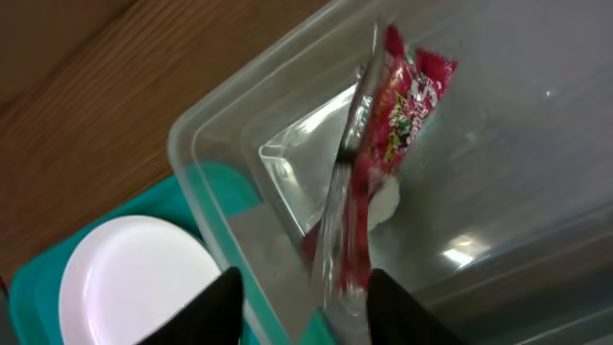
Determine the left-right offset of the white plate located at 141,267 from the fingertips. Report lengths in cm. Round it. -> Around 15 cm to the left.
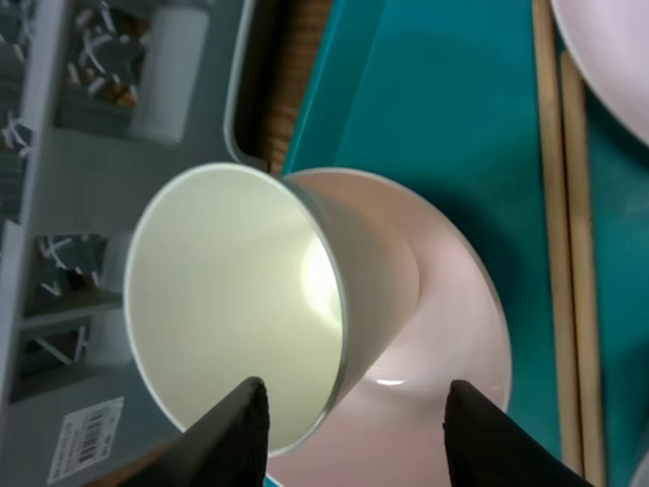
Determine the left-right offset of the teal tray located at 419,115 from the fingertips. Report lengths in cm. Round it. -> Around 3 cm to the right.
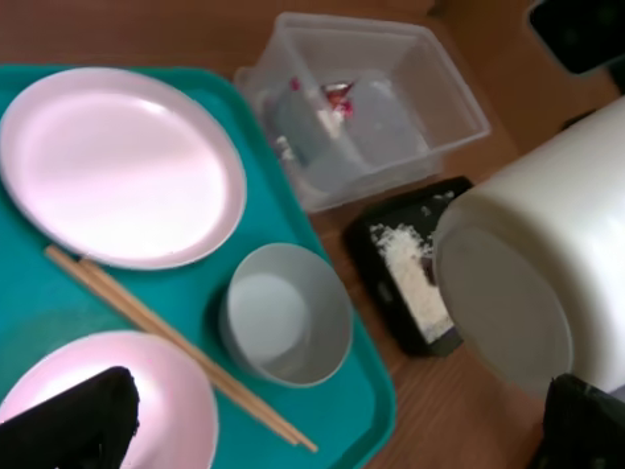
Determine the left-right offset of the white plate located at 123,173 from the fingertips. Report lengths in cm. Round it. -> Around 18 cm to the left.
